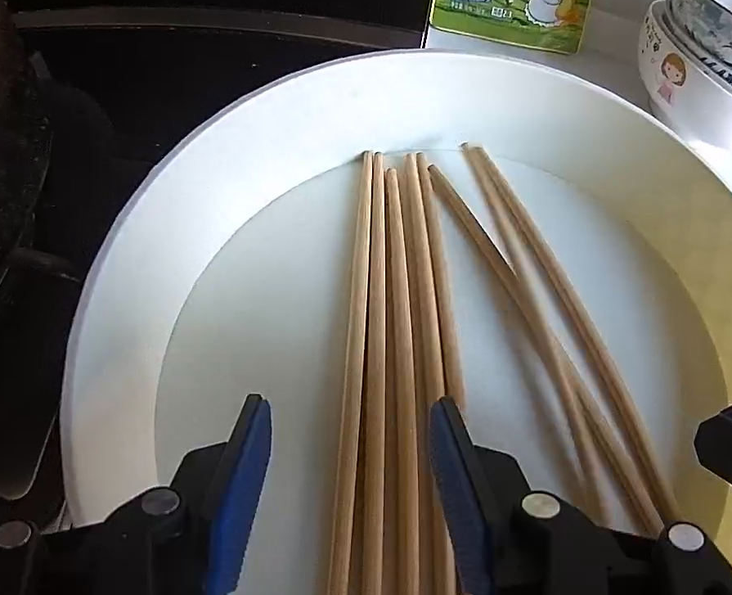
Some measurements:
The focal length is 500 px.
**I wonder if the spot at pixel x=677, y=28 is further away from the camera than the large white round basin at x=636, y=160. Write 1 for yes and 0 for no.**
1

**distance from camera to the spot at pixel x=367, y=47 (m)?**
Depth: 0.329 metres.

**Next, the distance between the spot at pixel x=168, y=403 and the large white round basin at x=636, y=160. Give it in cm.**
Around 24.3 centimetres.

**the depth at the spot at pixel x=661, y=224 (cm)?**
23.0 centimetres or so.

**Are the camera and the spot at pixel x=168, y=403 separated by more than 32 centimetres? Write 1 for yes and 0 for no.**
0

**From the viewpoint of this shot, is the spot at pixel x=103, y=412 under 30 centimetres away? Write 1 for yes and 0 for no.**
1

